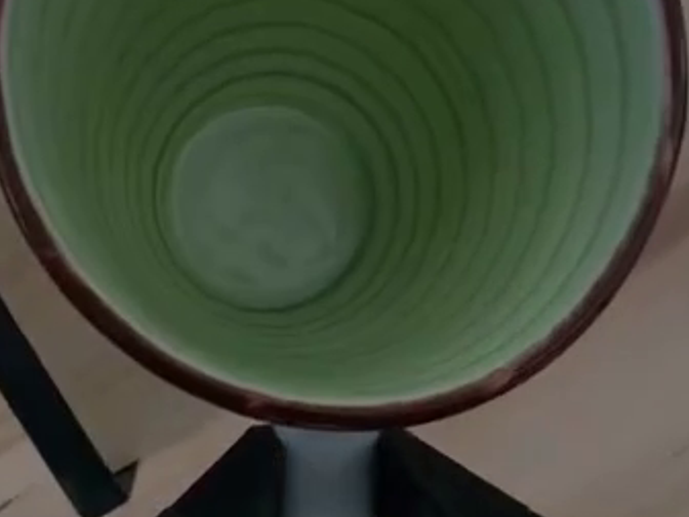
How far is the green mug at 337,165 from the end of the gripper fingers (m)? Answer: 0.07 meters
